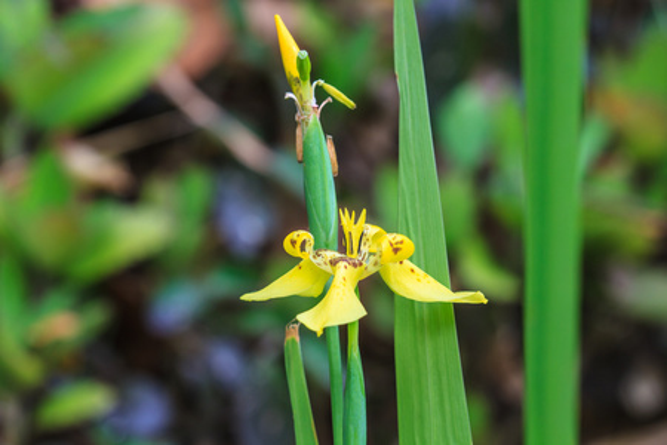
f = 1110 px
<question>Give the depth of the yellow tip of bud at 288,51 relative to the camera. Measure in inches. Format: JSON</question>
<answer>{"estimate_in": 11}</answer>
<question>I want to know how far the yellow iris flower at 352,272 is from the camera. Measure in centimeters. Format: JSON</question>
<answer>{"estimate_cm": 28}</answer>
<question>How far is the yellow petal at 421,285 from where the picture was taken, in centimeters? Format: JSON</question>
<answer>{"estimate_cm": 28}</answer>
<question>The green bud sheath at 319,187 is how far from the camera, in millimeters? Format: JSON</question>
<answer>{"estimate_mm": 268}</answer>
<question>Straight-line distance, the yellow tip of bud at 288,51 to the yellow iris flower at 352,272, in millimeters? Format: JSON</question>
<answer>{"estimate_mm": 58}</answer>
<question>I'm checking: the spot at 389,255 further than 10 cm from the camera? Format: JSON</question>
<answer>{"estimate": true}</answer>
